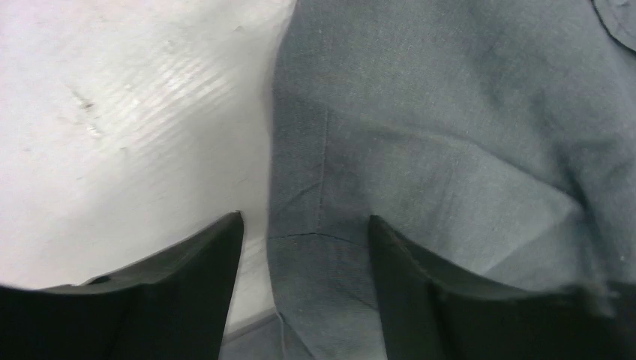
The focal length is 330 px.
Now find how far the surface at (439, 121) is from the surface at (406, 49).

39 mm.

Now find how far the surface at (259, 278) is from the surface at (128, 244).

64 mm.

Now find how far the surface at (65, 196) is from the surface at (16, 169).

20 mm.

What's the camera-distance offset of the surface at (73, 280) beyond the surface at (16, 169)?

20 mm.

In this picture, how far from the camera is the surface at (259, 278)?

168 mm.

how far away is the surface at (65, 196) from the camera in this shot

137 mm.

